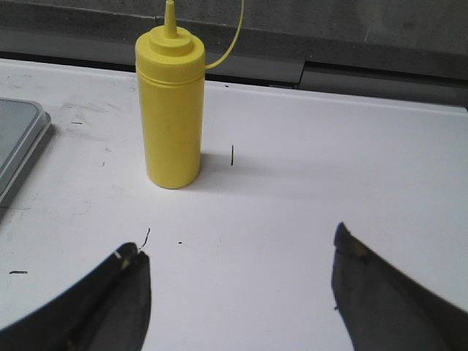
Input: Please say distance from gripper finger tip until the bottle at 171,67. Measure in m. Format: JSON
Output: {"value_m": 0.226}
